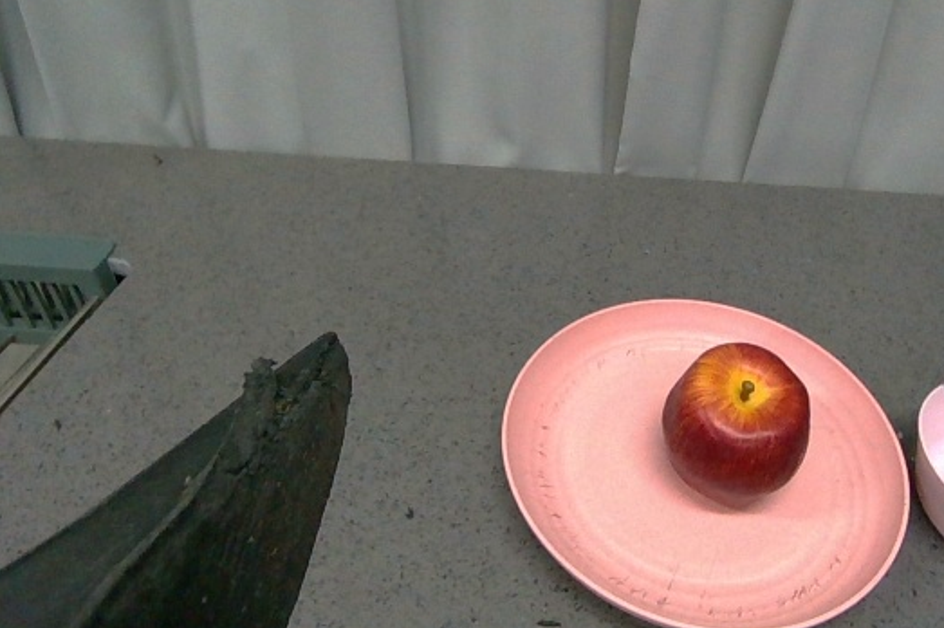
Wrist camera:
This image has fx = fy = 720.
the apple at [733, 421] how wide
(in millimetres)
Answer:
About 82 mm.
